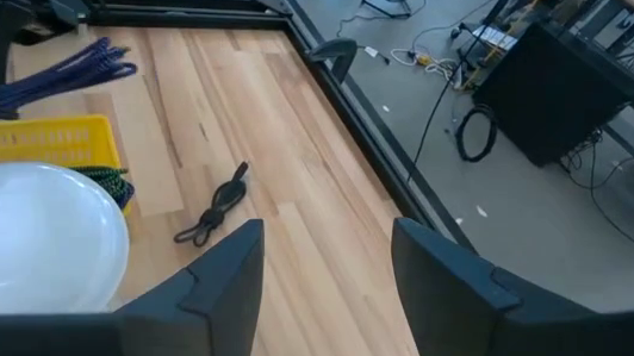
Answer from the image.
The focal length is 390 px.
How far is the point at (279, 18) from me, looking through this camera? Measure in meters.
approx. 0.65 metres
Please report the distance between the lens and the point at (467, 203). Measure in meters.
approx. 1.94 metres
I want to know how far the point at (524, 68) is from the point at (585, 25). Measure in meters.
approx. 0.48 metres
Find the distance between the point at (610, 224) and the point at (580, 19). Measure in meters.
approx. 1.20 metres
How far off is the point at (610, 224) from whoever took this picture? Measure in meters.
approx. 2.26 metres
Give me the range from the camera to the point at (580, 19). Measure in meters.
approx. 2.31 metres
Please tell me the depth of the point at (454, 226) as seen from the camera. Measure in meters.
approx. 1.80 metres
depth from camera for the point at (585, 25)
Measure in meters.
approx. 2.35 metres
